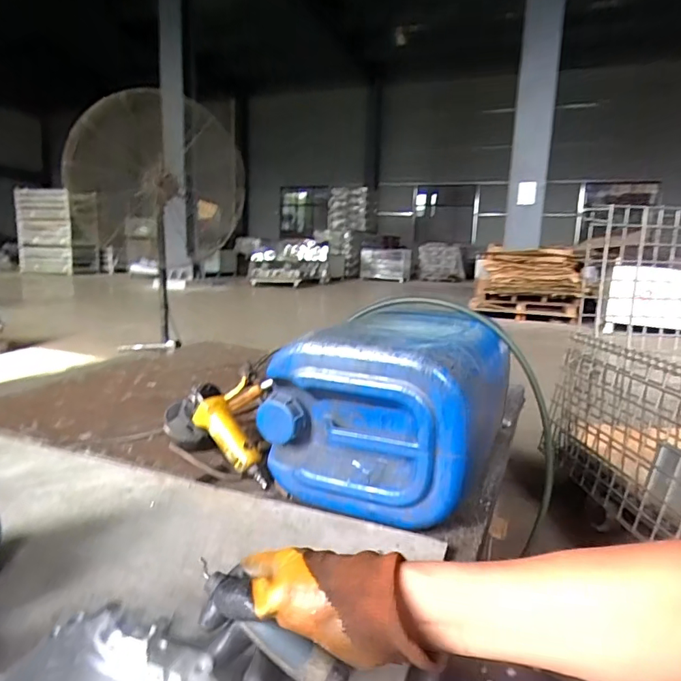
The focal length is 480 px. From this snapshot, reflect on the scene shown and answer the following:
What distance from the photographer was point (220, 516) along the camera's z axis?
612 mm

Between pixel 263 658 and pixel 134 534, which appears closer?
pixel 263 658

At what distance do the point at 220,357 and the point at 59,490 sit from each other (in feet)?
2.960

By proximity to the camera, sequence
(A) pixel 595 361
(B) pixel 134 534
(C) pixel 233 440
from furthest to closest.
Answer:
(A) pixel 595 361, (C) pixel 233 440, (B) pixel 134 534

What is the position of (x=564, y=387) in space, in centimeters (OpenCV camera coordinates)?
(69.0, 14.6, 148.6)

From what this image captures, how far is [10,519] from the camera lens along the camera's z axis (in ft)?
2.003

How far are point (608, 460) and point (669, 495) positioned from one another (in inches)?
10.68

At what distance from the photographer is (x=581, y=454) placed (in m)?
1.392

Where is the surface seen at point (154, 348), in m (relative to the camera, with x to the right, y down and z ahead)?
(-0.609, 0.027, 1.586)

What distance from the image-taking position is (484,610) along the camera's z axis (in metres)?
0.310

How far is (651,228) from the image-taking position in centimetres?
148.2

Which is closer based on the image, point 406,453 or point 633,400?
point 406,453

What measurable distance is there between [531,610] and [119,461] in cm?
65.6

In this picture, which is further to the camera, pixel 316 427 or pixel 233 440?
pixel 233 440

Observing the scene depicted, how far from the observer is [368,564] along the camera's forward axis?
327 millimetres

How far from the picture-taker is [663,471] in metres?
1.018

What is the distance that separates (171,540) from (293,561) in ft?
0.959

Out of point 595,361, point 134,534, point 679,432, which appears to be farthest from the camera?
point 595,361

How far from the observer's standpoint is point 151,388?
1.150 metres

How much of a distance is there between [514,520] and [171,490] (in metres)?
1.050

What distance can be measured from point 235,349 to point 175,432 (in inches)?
31.55

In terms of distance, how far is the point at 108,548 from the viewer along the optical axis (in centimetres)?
54.1

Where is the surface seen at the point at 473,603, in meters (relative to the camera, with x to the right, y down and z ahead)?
(0.086, 0.170, 0.311)
